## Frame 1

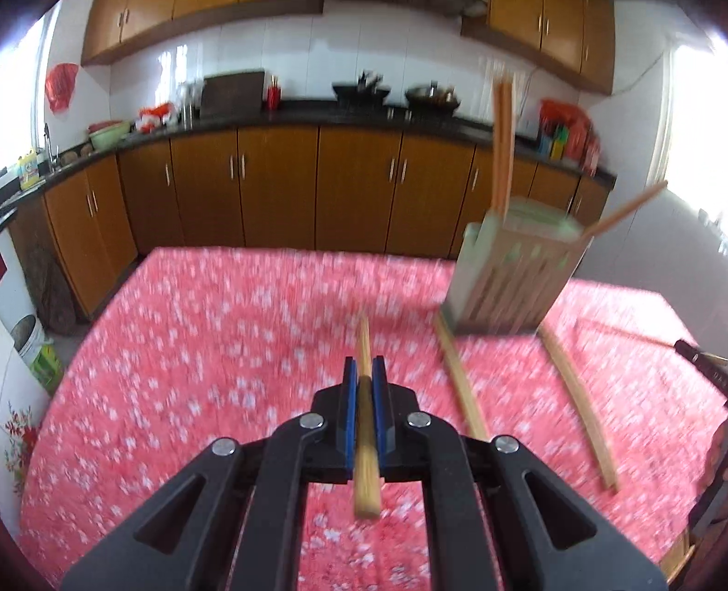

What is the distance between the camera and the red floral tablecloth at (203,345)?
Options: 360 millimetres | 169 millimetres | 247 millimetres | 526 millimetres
247 millimetres
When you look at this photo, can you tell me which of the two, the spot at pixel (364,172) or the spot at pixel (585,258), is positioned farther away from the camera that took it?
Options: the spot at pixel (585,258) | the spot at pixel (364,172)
the spot at pixel (585,258)
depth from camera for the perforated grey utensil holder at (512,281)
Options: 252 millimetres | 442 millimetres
252 millimetres
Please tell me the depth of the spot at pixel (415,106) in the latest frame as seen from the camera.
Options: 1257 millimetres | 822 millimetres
1257 millimetres
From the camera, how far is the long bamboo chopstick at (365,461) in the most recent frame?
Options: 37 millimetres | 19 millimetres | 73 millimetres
73 millimetres
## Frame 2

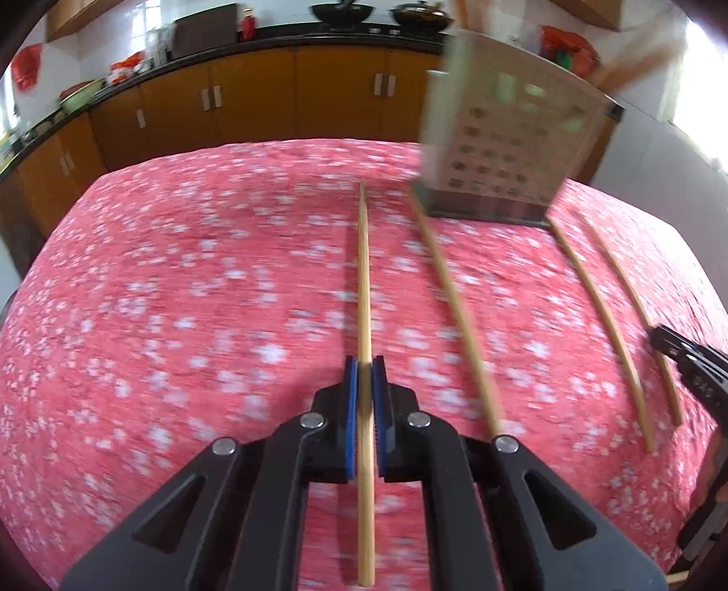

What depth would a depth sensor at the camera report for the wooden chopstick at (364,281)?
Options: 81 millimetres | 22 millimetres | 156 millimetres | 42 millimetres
156 millimetres
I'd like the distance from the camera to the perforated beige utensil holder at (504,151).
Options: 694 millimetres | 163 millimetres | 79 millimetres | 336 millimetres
163 millimetres
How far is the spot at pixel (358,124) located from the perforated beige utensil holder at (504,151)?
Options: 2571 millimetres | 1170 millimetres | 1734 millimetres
1170 millimetres
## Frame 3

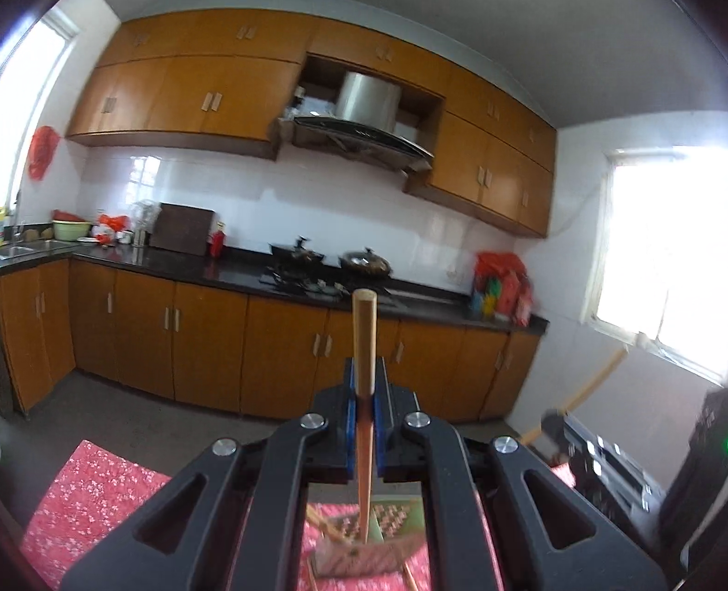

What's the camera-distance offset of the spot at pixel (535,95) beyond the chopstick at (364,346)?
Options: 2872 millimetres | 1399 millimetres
1399 millimetres
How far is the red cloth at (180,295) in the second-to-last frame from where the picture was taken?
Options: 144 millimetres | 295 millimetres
144 millimetres
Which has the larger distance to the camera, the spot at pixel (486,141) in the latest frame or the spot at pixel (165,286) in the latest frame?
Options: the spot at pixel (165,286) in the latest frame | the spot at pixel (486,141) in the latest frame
the spot at pixel (486,141) in the latest frame
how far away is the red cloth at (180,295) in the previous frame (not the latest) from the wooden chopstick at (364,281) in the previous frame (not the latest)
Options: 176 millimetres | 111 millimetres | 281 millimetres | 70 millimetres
111 millimetres
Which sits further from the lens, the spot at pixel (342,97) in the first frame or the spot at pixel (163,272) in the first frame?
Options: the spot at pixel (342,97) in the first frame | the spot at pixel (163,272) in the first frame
the spot at pixel (342,97) in the first frame
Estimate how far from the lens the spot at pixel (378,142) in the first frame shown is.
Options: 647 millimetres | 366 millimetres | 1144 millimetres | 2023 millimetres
1144 millimetres
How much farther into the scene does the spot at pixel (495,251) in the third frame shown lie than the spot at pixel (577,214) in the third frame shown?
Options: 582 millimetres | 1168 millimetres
582 millimetres
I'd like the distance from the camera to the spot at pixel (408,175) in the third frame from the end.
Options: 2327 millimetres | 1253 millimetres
1253 millimetres
